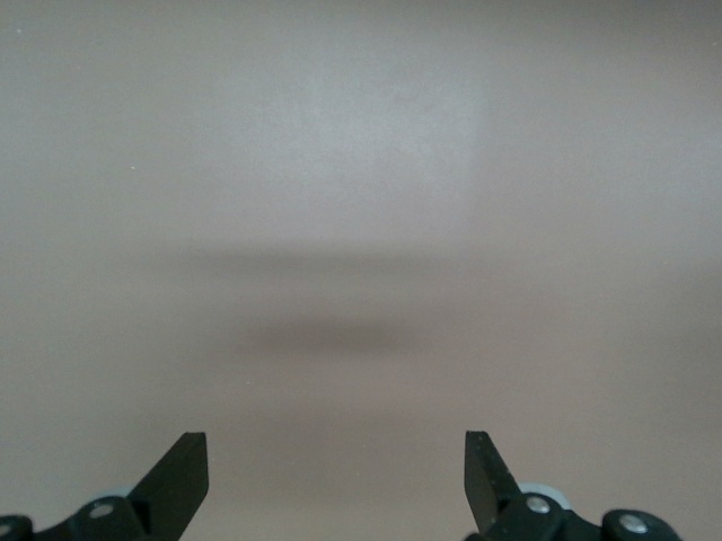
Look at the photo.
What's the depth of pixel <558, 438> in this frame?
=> Roughly 58 centimeters.
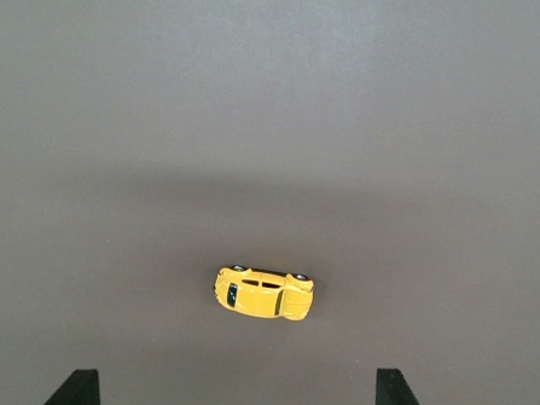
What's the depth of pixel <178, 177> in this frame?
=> Roughly 50 centimeters.
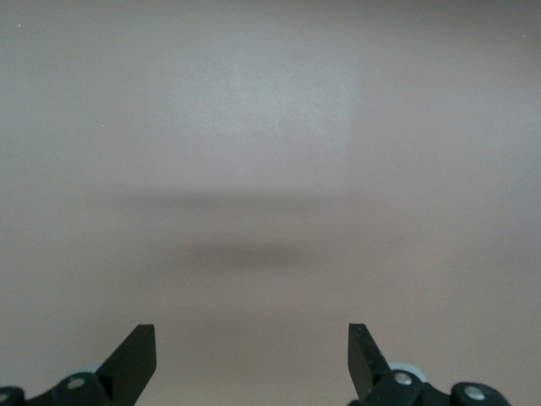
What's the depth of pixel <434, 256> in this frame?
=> Roughly 57 centimeters.
